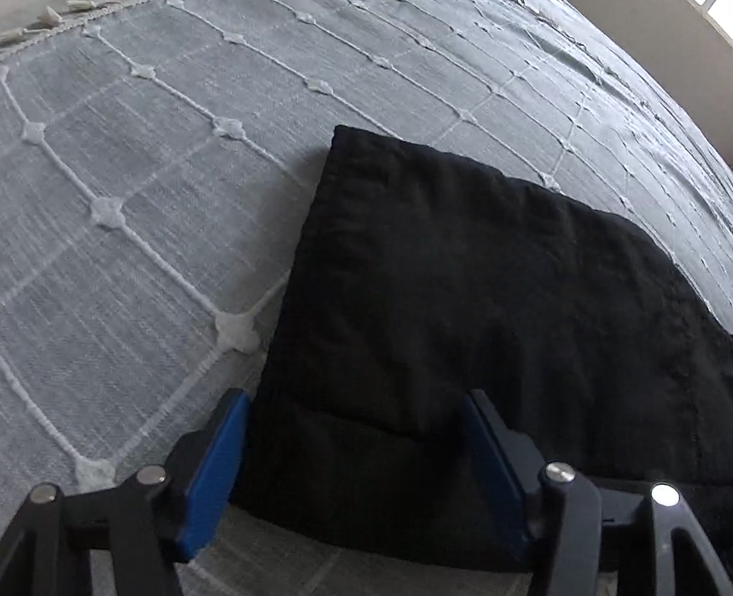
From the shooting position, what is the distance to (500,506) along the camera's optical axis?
78 millimetres

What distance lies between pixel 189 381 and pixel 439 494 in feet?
0.270

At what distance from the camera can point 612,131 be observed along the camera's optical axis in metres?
0.349

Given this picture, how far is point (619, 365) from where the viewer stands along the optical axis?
0.146m

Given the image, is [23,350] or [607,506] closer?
[607,506]

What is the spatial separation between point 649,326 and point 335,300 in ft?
0.519

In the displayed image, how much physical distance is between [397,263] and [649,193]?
0.336 m

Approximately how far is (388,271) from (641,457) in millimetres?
136

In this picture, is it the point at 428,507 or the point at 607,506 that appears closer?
the point at 607,506

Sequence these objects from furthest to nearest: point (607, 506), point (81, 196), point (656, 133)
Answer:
1. point (656, 133)
2. point (81, 196)
3. point (607, 506)

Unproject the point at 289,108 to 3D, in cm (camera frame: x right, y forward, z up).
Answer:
(-3.8, 17.8, 9.4)

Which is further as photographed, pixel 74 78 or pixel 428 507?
pixel 74 78

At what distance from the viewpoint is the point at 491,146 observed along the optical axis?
0.224 m

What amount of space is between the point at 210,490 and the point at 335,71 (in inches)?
8.80

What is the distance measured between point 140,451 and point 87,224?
83 millimetres

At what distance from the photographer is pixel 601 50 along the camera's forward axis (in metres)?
0.631

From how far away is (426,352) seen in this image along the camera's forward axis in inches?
4.90

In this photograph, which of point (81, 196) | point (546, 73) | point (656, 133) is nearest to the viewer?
point (81, 196)

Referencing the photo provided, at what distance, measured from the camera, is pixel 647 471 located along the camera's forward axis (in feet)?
0.415

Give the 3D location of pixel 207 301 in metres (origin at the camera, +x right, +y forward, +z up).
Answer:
(-0.052, 0.121, -0.001)

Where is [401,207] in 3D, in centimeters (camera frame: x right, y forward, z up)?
(1.4, 15.0, 3.5)

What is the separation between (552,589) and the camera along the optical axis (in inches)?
1.72

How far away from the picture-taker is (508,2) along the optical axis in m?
0.499
